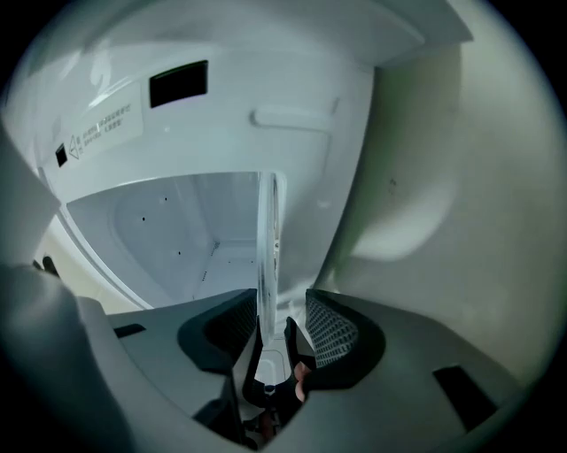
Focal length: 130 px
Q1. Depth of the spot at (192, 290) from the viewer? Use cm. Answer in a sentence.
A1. The spot at (192, 290) lies at roughly 24.2 cm from the camera.

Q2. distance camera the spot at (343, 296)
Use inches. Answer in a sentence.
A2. From the lens, the spot at (343, 296) is about 2.9 in away.

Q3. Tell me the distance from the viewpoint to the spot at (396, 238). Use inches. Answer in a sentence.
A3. Measured from the camera, the spot at (396, 238) is 2.6 in away.

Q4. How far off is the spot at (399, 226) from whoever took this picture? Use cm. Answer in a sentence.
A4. The spot at (399, 226) appears at a camera distance of 6.6 cm.

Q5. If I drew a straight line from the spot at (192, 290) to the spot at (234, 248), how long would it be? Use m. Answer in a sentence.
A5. The spot at (192, 290) and the spot at (234, 248) sit about 0.160 m from each other.

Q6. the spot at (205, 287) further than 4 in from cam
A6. Yes

